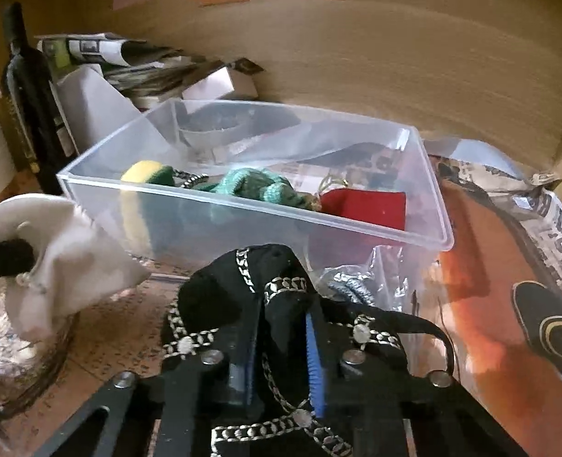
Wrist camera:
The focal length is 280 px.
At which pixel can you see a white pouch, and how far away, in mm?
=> <60, 246>, 113 mm
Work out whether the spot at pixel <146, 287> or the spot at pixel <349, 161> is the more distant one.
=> spot at pixel <349, 161>
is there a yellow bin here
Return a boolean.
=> False
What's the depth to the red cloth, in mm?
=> 203
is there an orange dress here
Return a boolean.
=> False
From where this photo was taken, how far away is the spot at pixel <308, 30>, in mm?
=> 286
